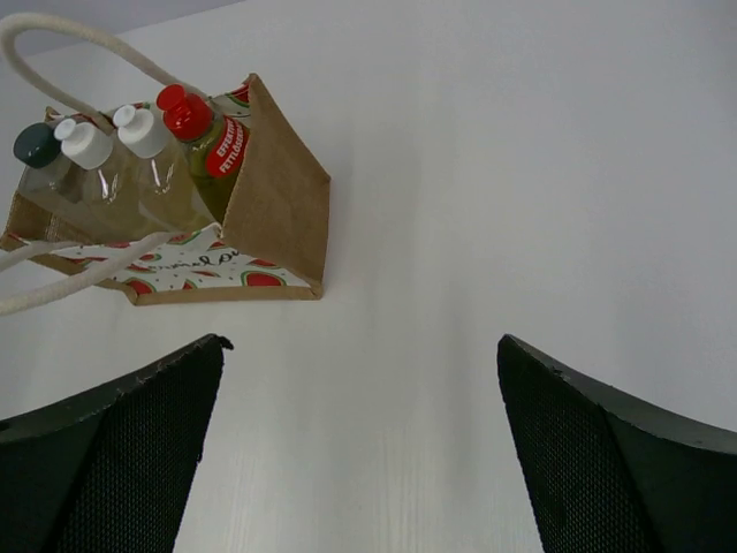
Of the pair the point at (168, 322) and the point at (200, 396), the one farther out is the point at (168, 322).
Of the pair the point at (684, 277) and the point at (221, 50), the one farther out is the point at (221, 50).
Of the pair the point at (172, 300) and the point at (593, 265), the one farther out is the point at (172, 300).
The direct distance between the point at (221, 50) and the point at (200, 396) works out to 604 millimeters.
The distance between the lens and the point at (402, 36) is 523 millimeters.
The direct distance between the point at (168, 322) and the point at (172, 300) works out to 23 millimeters.
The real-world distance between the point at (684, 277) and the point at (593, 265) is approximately 66 millimeters.
